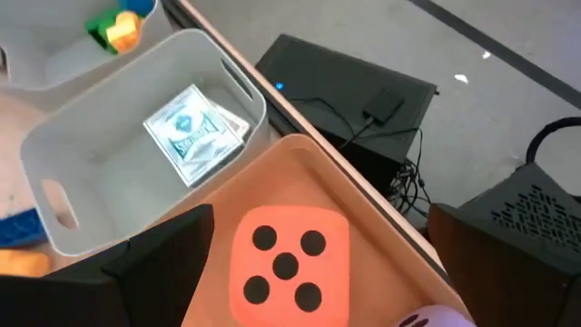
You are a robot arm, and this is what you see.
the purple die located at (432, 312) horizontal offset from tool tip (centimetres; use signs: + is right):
8
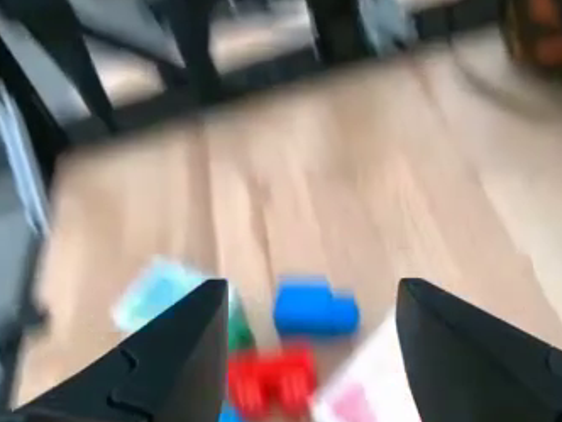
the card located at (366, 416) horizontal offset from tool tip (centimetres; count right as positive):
6
